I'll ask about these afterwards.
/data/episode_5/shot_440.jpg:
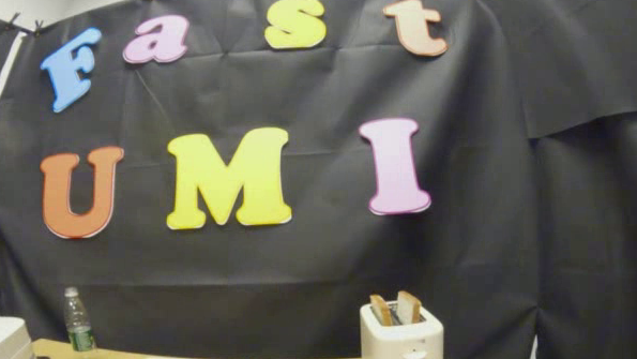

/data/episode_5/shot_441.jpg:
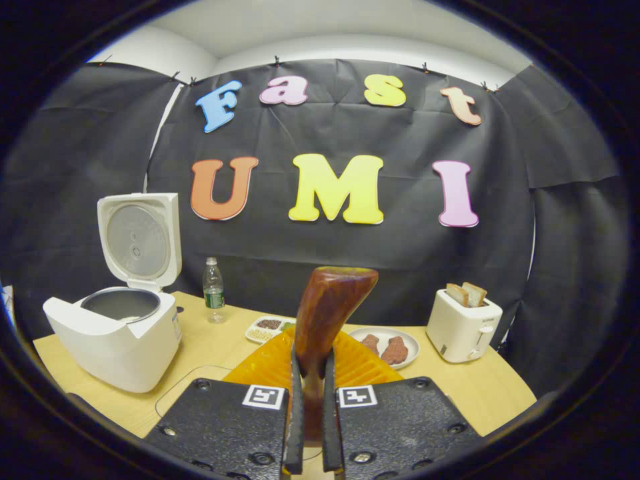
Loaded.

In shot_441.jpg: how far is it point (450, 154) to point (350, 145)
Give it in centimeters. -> 45.6cm
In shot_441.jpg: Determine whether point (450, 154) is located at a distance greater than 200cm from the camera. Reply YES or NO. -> NO
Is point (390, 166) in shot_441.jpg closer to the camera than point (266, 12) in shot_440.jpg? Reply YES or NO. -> YES
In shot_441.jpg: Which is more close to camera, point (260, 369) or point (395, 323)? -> Point (260, 369)
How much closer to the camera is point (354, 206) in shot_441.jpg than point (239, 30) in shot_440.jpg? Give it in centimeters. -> 28.6cm
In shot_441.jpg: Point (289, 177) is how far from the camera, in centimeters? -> 85.9cm
